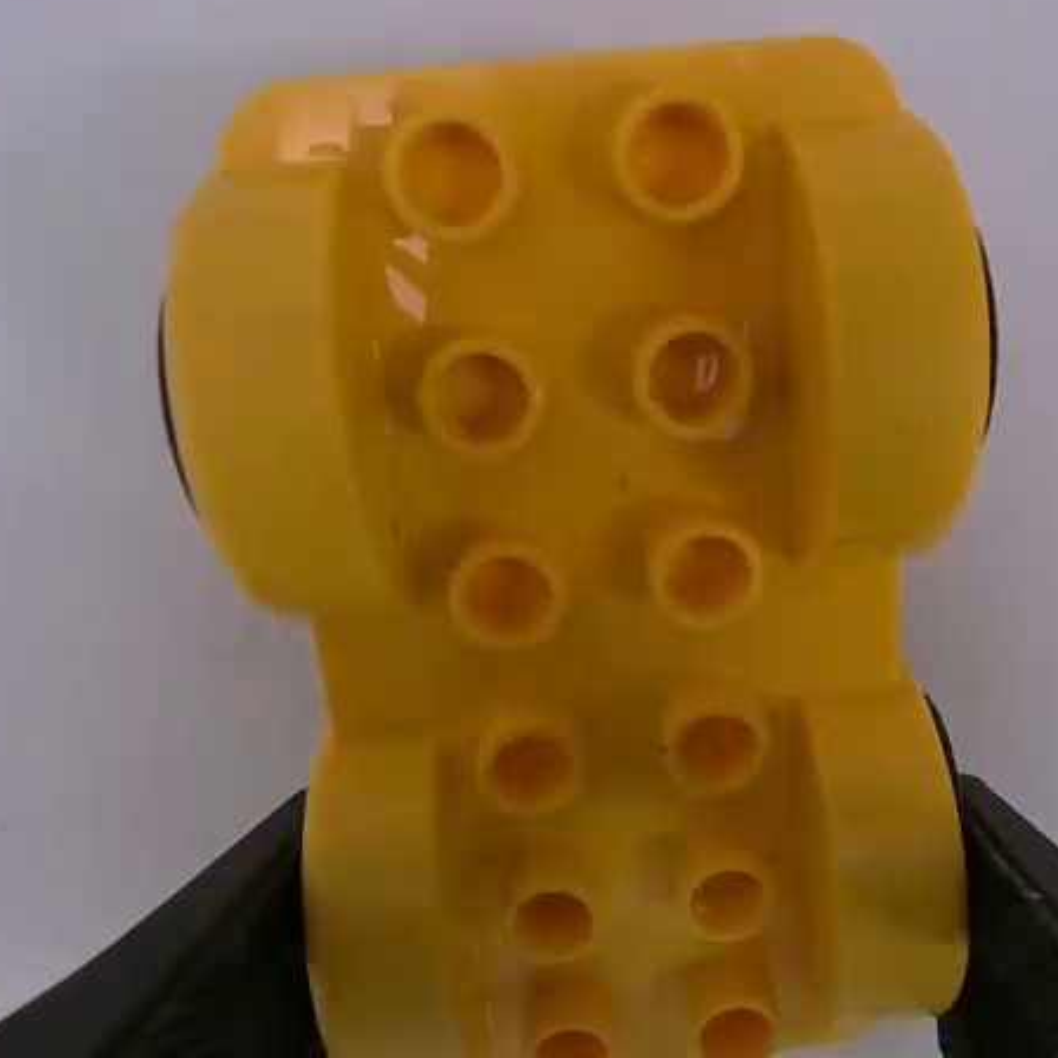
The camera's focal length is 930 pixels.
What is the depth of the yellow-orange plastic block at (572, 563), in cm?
6.9
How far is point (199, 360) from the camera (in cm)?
6.1
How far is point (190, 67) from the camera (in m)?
0.095
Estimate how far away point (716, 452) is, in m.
0.073
